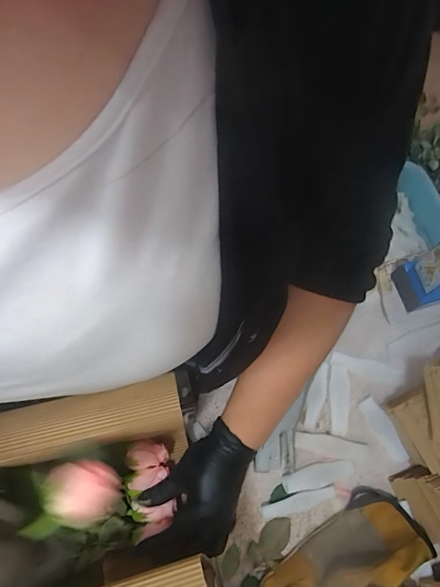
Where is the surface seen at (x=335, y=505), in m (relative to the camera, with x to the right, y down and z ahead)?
(0.139, 0.257, 0.448)

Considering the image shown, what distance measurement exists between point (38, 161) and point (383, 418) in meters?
0.471

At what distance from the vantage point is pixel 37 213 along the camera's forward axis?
17.8cm

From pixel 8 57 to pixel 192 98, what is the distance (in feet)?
0.226

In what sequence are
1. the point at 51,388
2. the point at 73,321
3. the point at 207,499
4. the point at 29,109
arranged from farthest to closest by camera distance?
the point at 207,499, the point at 51,388, the point at 73,321, the point at 29,109

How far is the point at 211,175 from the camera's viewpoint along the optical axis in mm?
179

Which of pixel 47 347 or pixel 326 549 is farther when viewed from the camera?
pixel 326 549

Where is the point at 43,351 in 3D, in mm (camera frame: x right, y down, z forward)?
(-92, 31, 201)

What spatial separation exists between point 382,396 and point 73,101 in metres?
0.477

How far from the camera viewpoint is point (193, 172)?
17.6 cm

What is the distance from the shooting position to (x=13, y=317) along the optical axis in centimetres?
18.8

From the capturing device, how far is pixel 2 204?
0.581 ft

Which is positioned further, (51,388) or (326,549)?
(326,549)

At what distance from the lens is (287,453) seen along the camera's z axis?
1.496 ft

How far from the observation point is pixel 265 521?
441 mm

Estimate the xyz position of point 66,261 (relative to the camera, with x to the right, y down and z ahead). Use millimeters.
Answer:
(-70, -13, 182)

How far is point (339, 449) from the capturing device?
1.546 feet

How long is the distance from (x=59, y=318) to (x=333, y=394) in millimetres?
398

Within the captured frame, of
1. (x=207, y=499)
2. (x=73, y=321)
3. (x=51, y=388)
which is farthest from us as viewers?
(x=207, y=499)

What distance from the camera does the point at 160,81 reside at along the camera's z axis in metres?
0.160

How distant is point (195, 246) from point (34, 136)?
0.079 meters

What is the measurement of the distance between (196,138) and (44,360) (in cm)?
13.2

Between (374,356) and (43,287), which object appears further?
(374,356)
